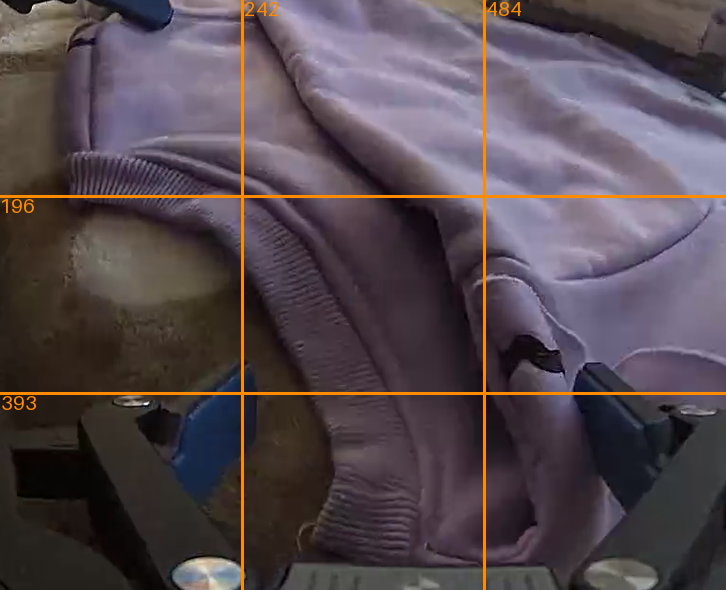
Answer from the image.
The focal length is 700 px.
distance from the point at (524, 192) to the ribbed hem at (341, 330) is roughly 9.4 cm
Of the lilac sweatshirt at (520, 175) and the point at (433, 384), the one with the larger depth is the lilac sweatshirt at (520, 175).
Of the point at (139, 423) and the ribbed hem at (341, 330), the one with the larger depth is the ribbed hem at (341, 330).
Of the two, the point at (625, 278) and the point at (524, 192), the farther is the point at (524, 192).
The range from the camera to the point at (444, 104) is 28.3 cm.
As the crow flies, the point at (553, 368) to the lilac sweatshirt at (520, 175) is 10.8 cm.
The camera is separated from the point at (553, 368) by 15.3 cm.
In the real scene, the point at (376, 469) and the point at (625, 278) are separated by 10.1 cm, point to point.
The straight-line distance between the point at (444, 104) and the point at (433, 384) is 15.3 cm.
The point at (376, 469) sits 14.8 cm from the camera.
